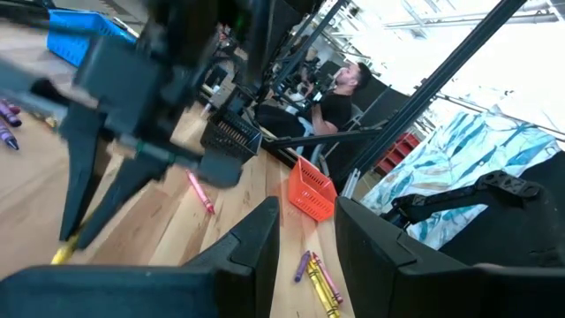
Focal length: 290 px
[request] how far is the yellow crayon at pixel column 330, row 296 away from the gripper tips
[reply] 37.1 cm
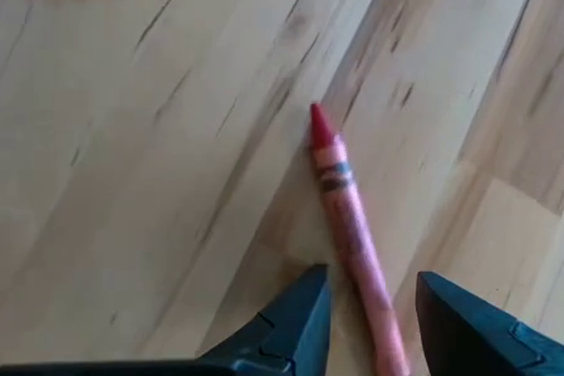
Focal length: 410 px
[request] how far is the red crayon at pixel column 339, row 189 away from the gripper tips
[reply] 2.9 cm
